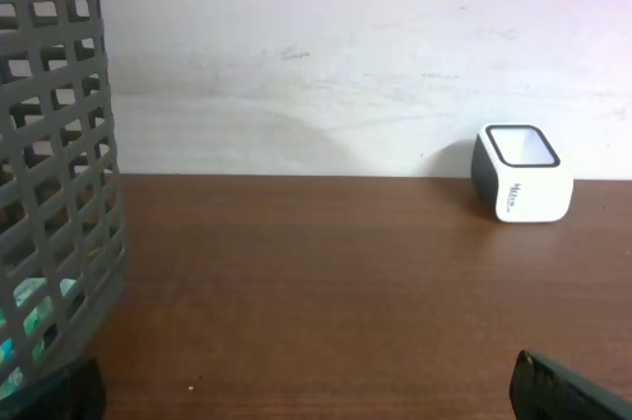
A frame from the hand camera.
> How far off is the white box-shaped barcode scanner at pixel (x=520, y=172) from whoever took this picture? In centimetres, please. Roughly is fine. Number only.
48
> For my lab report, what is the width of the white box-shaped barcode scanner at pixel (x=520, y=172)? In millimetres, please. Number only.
121
